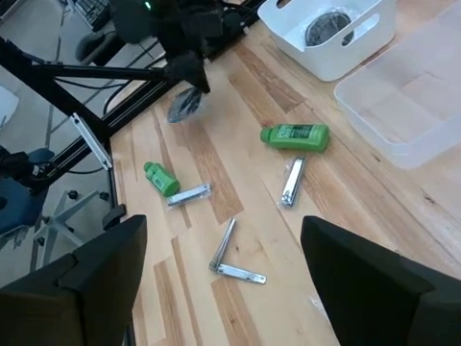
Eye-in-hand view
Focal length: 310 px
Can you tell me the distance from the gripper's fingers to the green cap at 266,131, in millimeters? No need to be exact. 399 mm
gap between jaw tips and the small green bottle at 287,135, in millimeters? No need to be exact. 373 mm
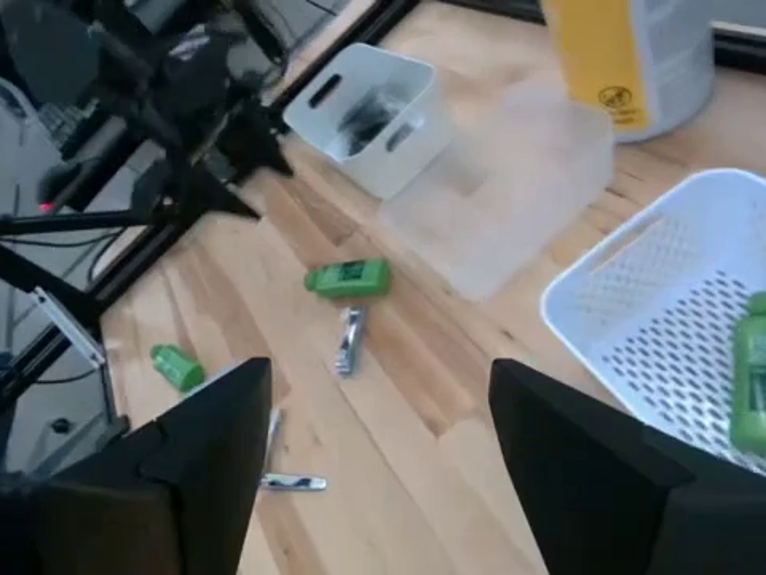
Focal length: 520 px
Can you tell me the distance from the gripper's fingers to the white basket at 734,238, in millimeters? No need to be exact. 356 mm
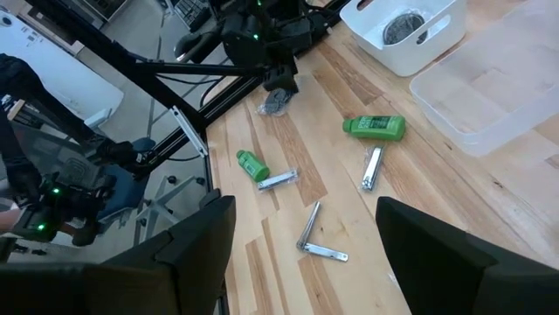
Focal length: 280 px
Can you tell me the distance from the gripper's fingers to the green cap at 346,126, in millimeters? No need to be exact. 397 mm
